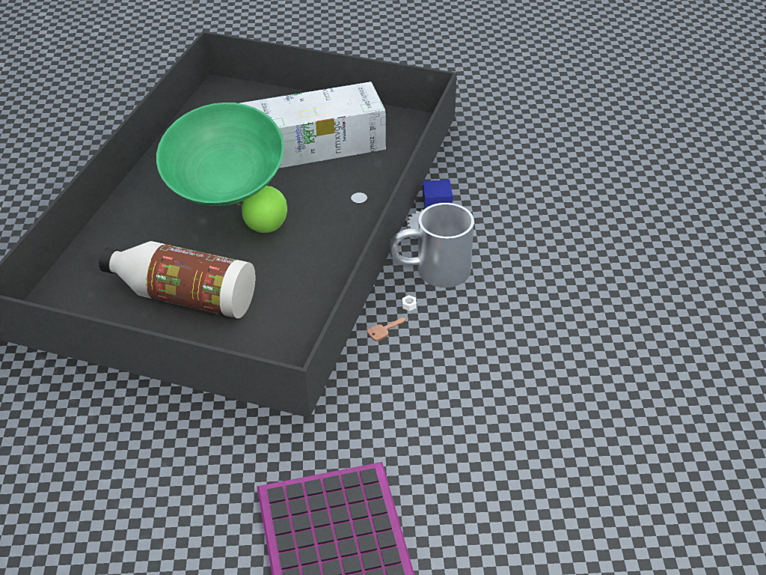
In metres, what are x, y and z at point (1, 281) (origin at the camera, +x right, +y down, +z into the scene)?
(-0.444, -0.007, 1.208)

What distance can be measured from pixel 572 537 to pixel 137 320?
0.563 metres

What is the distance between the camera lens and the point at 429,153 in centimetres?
142.3

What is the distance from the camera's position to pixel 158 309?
1.247 m

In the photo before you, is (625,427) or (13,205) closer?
(625,427)

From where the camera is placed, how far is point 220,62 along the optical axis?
5.263ft

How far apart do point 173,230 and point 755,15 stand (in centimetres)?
105.1

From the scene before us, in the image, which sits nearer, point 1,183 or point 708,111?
point 1,183

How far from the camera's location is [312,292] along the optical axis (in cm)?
126.6

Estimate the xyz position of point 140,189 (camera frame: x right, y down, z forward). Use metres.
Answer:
(-0.331, -0.133, 1.416)

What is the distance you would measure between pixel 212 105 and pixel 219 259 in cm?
24.7

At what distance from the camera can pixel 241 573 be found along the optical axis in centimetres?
99.0

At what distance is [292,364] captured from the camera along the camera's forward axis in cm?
118.0

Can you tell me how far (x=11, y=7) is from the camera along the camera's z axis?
5.880ft

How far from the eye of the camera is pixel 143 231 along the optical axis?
1.352m

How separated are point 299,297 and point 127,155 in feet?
1.181
